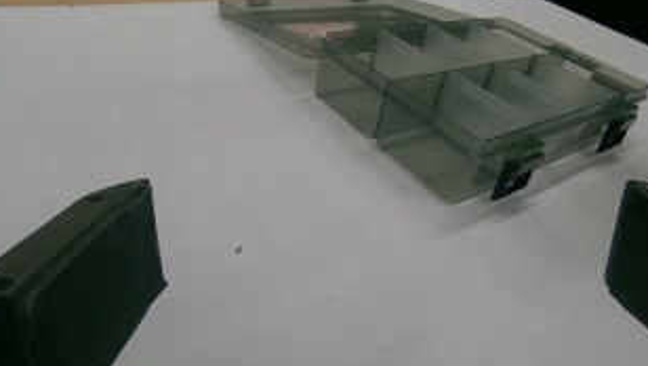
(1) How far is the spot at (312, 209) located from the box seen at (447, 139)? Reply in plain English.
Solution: approx 0.073 m
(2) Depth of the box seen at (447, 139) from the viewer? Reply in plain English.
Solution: About 0.219 m from the camera.
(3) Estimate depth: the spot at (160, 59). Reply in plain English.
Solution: The spot at (160, 59) sits about 0.309 m away.
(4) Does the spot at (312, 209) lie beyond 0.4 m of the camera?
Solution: no
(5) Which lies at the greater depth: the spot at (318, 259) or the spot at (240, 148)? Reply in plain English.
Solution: The spot at (240, 148) is further away.
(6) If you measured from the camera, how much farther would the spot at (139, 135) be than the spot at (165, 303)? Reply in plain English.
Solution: Depth difference is 0.074 m.
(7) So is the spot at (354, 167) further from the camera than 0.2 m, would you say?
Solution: yes
